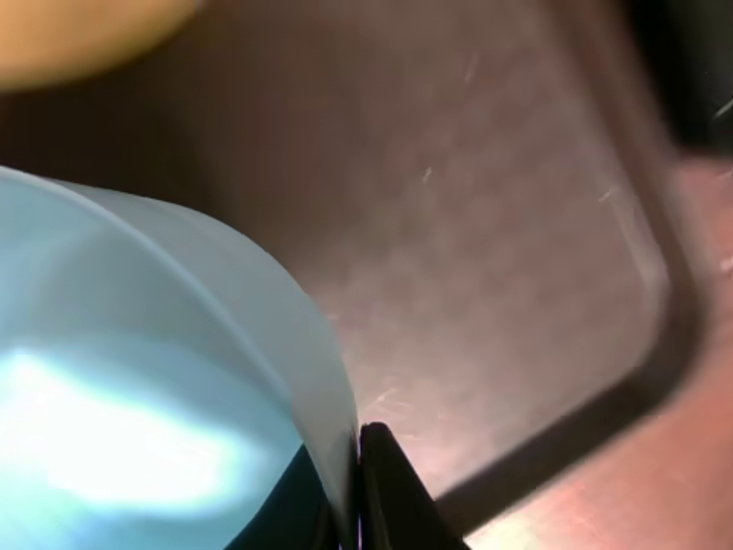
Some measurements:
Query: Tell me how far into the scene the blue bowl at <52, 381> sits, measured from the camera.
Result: ~110 mm
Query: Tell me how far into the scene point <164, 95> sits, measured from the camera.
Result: ~169 mm
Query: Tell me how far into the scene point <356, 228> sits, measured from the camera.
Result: ~187 mm
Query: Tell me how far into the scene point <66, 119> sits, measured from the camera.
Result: ~163 mm
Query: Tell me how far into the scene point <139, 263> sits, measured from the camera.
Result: ~103 mm
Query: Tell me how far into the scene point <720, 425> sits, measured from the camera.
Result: ~233 mm
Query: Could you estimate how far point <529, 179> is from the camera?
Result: ~199 mm
